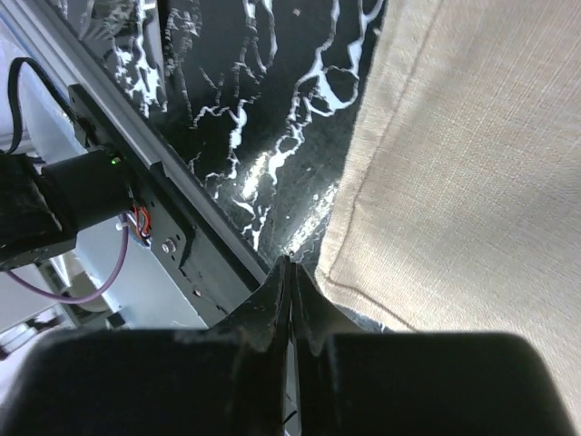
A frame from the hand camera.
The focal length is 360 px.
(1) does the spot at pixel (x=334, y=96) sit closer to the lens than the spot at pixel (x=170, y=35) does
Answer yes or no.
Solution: Yes
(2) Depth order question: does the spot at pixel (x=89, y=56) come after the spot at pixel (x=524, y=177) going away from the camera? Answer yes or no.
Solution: Yes
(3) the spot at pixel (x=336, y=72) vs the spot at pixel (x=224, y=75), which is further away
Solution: The spot at pixel (x=224, y=75)
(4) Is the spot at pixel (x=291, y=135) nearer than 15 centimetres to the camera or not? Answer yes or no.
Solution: No
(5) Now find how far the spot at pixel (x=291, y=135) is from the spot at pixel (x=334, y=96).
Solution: 3.5 centimetres
